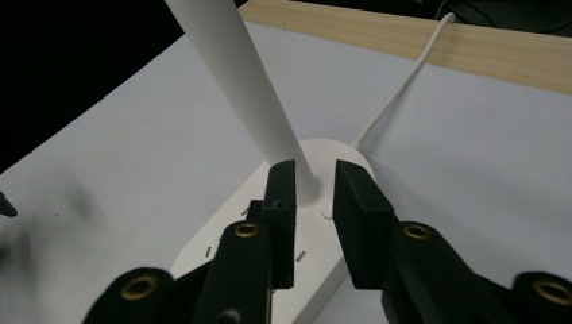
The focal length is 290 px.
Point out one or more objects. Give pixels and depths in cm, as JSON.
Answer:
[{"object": "stem", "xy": [236, 74], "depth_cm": 12.3}]

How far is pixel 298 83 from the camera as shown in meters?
0.33

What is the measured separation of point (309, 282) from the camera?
0.17 meters

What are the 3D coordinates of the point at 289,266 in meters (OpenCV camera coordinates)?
(0.001, 0.028, 0.077)

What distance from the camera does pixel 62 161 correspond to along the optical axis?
402mm

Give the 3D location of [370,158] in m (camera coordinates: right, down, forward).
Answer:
(0.071, -0.003, 0.246)

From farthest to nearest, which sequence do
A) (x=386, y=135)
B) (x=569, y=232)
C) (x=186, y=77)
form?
1. (x=186, y=77)
2. (x=386, y=135)
3. (x=569, y=232)

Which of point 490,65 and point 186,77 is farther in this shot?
point 186,77

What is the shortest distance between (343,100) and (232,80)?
189 mm

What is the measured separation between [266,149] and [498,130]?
0.601 ft

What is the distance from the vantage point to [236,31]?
0.11 metres

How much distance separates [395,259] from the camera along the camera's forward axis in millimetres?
68

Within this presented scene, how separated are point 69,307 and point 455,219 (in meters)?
0.33

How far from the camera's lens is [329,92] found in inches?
12.09

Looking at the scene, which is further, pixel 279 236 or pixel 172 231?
pixel 172 231

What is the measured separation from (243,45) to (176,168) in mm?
231

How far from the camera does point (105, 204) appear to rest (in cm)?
32.3

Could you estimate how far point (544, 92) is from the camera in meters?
0.23
